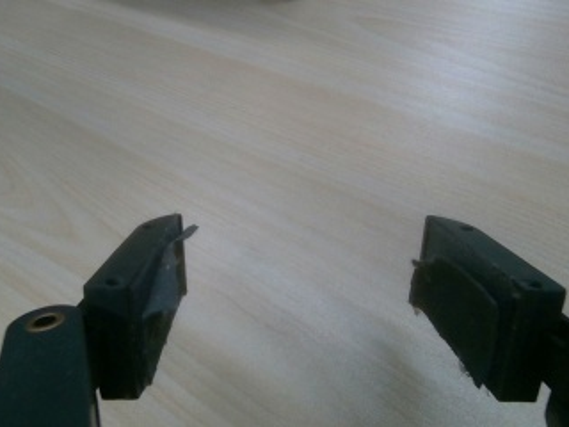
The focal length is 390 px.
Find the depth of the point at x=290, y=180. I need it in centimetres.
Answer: 16.4 cm.
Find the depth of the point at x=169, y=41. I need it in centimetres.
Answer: 23.1 cm.
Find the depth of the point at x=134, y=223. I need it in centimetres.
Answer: 15.7 cm.
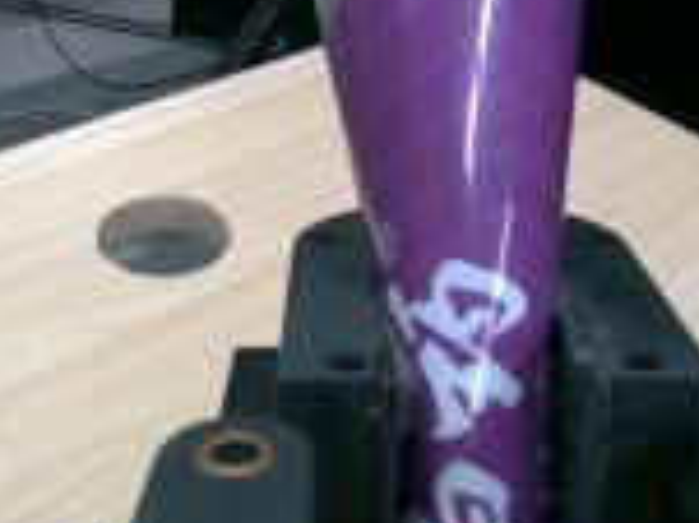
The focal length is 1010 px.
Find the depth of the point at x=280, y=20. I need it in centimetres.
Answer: 144.9 cm.
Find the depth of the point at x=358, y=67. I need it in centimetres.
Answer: 9.1 cm.
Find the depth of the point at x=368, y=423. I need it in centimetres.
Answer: 7.9 cm.
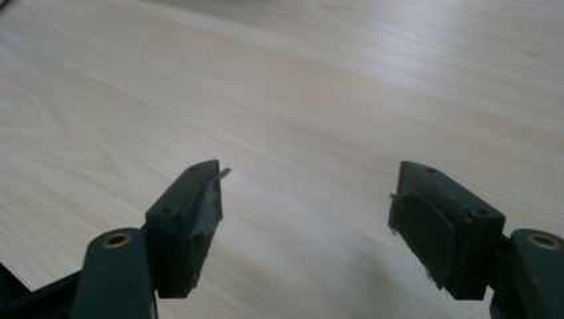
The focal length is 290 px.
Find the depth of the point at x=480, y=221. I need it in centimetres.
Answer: 6.5 cm.
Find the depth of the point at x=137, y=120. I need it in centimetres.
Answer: 18.0 cm.
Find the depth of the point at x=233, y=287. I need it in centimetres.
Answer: 12.1 cm.
